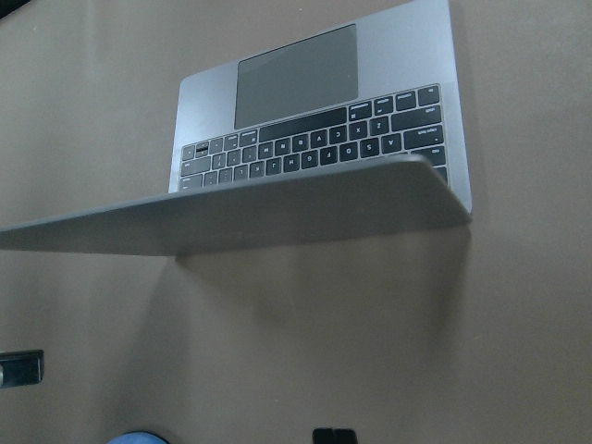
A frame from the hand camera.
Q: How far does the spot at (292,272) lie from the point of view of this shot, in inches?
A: 15.1 in
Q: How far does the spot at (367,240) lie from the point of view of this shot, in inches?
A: 14.1 in
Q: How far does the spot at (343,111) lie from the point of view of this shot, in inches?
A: 15.4 in
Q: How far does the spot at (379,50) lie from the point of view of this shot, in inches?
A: 15.5 in
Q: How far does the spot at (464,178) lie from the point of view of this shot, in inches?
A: 12.9 in
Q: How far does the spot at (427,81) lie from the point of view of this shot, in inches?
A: 14.3 in
